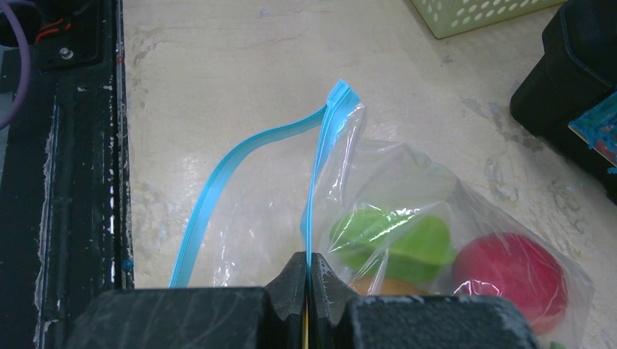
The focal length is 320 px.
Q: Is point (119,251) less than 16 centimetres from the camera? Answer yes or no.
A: No.
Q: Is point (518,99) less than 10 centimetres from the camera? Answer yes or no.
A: No.
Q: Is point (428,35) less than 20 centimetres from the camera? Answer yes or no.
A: No.
